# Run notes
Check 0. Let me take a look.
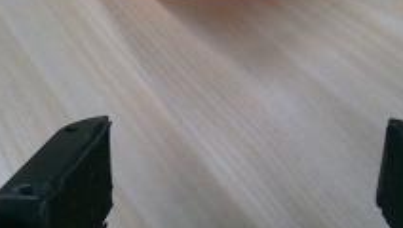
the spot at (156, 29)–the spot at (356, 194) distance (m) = 0.101
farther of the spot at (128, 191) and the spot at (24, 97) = spot at (24, 97)
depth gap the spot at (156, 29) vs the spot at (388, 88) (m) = 0.023
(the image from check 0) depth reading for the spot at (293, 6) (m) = 0.172
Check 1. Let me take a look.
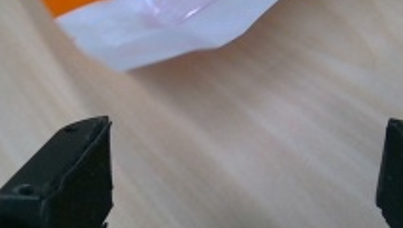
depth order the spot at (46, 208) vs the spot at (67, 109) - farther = spot at (67, 109)
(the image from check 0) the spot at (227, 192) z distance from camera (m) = 0.140
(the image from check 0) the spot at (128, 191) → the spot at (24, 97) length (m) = 0.061
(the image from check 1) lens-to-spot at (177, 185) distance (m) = 0.151
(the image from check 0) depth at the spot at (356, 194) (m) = 0.135
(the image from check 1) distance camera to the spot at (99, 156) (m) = 0.089
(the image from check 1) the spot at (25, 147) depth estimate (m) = 0.168
